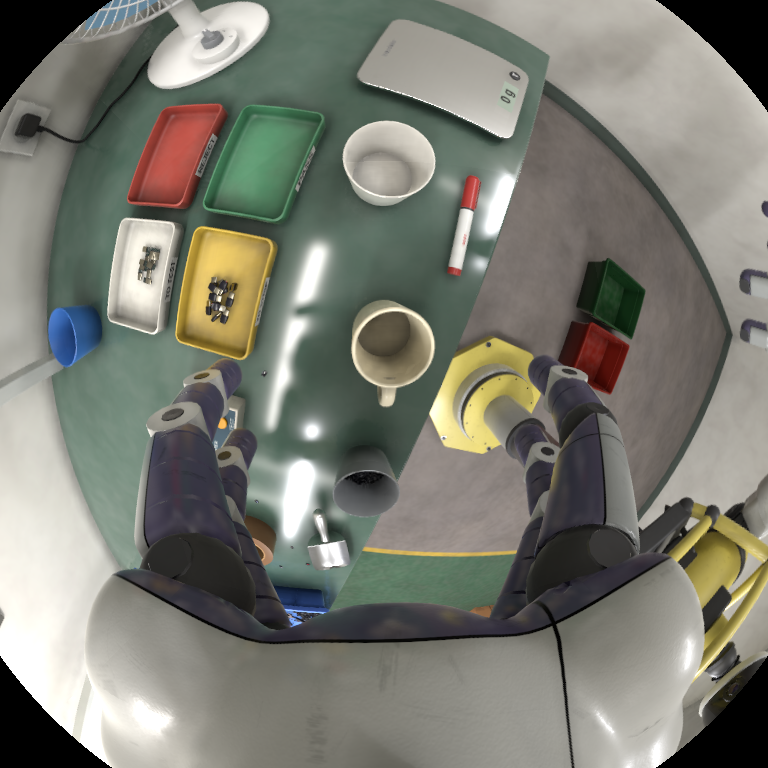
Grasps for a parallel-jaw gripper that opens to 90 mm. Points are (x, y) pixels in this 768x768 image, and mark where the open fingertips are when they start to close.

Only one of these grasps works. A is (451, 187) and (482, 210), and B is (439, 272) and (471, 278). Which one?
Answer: A

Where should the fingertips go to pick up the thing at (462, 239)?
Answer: [[448, 220], [475, 229]]

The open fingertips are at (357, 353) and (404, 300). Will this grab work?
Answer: Yes

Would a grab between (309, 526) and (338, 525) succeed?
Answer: Yes

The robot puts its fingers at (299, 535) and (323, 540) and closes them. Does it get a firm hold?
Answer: No

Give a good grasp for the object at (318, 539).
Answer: [[304, 519], [340, 523]]

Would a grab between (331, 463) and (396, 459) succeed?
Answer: Yes

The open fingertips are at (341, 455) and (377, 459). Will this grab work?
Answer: No

